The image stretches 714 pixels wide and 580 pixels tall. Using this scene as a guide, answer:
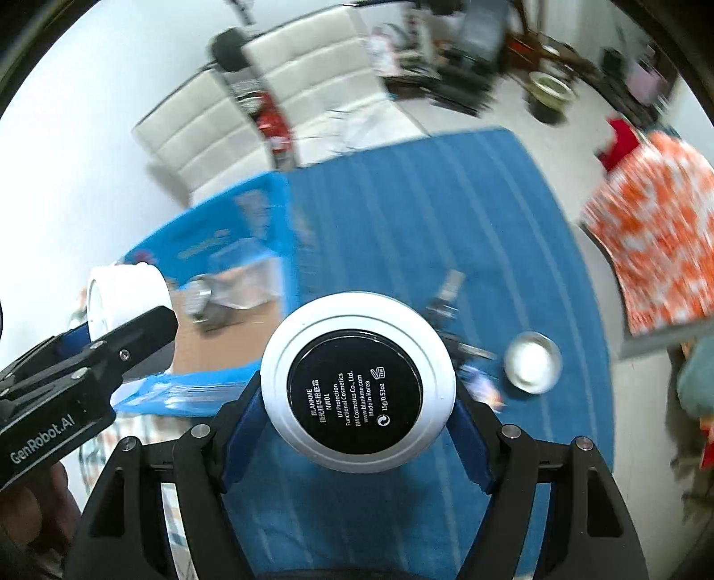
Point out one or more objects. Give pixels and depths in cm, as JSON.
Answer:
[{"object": "small metal dish", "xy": [533, 362], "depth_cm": 25.6}]

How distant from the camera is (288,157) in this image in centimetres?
89.4

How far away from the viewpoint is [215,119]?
2.453ft

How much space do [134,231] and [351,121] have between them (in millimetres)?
943

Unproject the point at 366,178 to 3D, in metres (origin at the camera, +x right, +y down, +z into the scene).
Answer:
(0.016, -0.186, 0.386)

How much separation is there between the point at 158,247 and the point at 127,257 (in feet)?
0.225

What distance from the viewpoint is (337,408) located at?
8.9cm

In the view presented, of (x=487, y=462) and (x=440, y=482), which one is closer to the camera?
(x=487, y=462)

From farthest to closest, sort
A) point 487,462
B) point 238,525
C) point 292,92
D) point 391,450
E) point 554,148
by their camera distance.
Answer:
point 554,148 → point 292,92 → point 238,525 → point 391,450 → point 487,462

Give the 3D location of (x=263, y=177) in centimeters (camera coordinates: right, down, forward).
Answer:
(-10.7, -14.5, 28.3)

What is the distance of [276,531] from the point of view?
288 mm

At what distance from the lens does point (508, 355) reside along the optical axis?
0.882ft

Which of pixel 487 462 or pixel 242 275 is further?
pixel 242 275

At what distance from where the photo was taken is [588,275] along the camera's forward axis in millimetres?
275

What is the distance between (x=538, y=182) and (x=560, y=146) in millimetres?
1402

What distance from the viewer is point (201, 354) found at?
0.380 metres

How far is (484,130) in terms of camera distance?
0.361 m

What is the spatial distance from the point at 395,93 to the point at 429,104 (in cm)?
26.6
